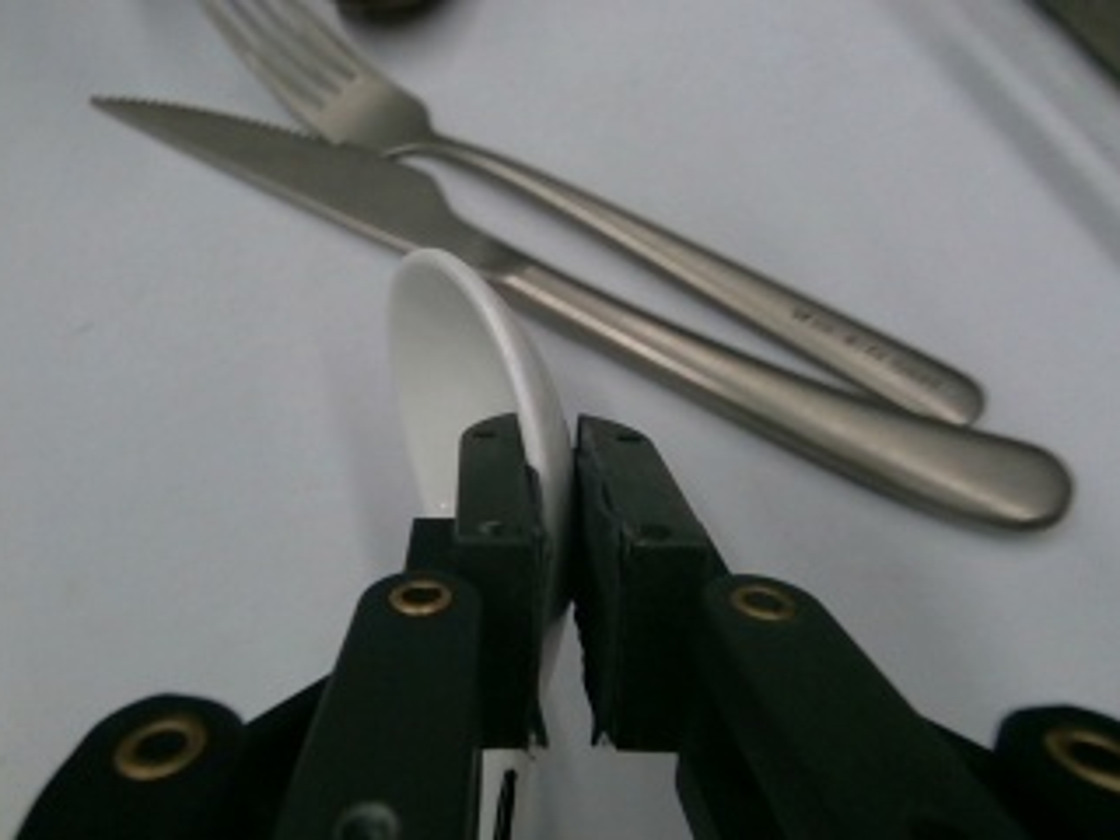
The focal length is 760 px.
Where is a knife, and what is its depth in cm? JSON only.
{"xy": [981, 477], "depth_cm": 13.1}
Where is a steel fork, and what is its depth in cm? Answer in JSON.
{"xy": [327, 82], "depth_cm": 18.8}
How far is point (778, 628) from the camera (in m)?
0.064
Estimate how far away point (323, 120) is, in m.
0.183
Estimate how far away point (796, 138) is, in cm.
17.4
